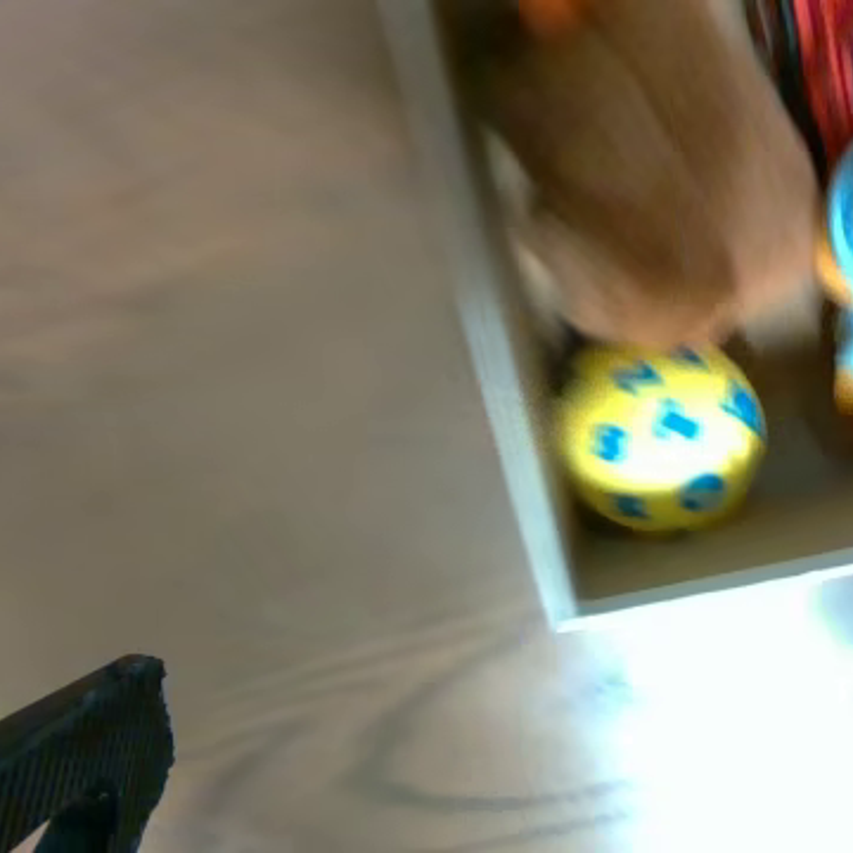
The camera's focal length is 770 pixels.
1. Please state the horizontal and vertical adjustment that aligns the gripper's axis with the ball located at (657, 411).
Right 4.0 cm, down 2.3 cm.
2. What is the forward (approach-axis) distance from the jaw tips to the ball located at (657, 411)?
~13.5 cm.
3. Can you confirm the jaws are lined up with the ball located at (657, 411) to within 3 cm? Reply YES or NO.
NO.
